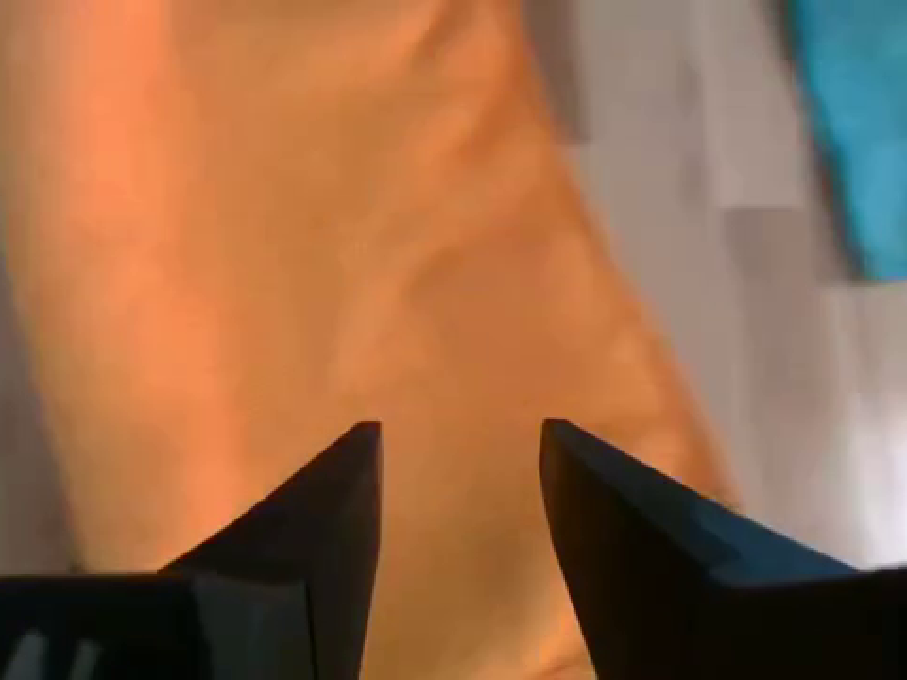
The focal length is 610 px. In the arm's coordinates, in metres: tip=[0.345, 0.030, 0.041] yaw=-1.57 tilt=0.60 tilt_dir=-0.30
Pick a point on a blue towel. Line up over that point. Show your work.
Blue towel: at (900, 57)
Where the gripper would land: (409, 454)
Offset right in the picture ≈ 0.170 m
Offset up in the picture ≈ 0.135 m
Picture right, in the arm's axes = (cos(yaw), sin(yaw)) = (cos(-1.57), sin(-1.57)) = (0.001, -1.000)
Picture up, in the arm's axes = (-sin(yaw), cos(yaw)) = (1.000, 0.001)
Move = offset right × picture right + offset up × picture up = 0.170 × (0.001, -1.000) + 0.135 × (1.000, 0.001) = (0.135, -0.170) m
Target = tip + move = (0.345, 0.030) + (0.135, -0.170) = (0.480, -0.140) m
Length of the move = √(0.135² + (-0.170)²) = 0.217 m
Lined up before moving (within 0.02 m)? 0.217 ≥ 0.02, so no
